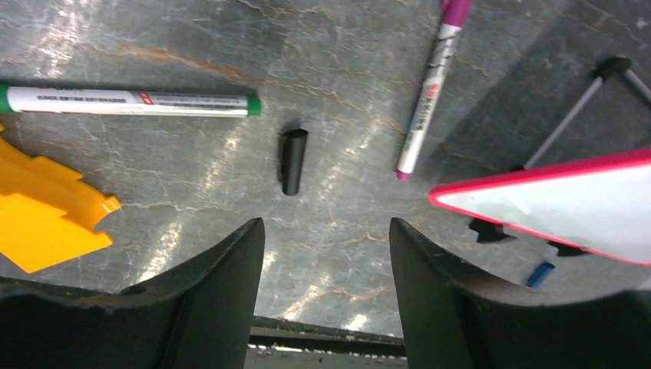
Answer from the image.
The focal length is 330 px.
> Sliding the green-tipped marker near (127, 101) straight sideways in the image until it meets the purple marker near (430, 92), which direction would it travel: left or right?
right
> If a tool sweeps the purple marker near (430, 92) leftward in the camera image, does the purple marker near (430, 92) get closer to the black cap near (292, 161)?
yes
> If you subtract the horizontal image position of the green-tipped marker near (127, 101) from that of the black cap near (292, 161), measured from the left edge, is the result positive?
yes
